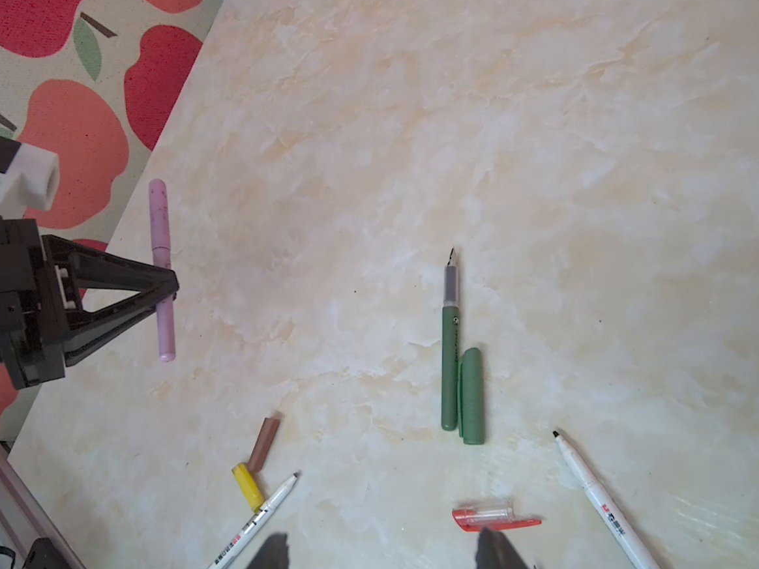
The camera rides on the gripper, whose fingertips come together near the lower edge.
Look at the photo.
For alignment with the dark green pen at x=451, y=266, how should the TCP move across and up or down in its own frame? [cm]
Move 5.5 cm right and 3.3 cm down.

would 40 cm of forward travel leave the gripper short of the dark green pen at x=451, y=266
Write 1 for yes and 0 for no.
0

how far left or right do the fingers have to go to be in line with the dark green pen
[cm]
Looks like 5.5 cm right.

